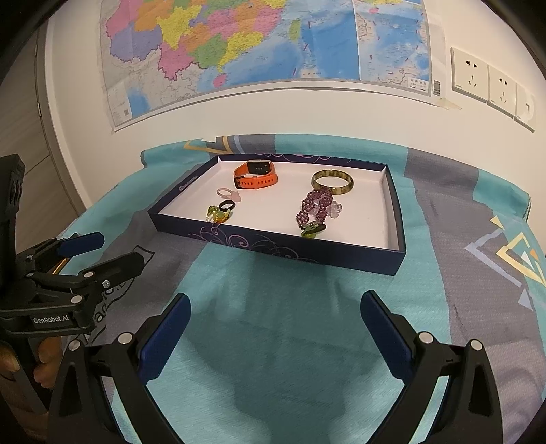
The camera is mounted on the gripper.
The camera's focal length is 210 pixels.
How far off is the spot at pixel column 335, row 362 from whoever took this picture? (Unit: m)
0.122m.

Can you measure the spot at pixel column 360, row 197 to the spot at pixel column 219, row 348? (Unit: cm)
24.2cm.

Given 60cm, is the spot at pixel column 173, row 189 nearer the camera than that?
Yes.

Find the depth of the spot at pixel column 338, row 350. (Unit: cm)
12.8cm.

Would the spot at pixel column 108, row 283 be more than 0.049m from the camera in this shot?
Yes.

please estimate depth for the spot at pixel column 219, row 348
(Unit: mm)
138mm.

